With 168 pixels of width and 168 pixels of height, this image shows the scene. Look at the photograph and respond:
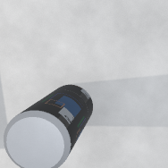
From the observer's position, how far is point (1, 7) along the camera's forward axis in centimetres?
35.8

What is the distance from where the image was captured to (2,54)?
1.204 ft

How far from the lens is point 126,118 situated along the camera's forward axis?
1.157ft

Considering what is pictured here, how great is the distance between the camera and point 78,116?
27.5cm

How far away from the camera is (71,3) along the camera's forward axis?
1.126 ft
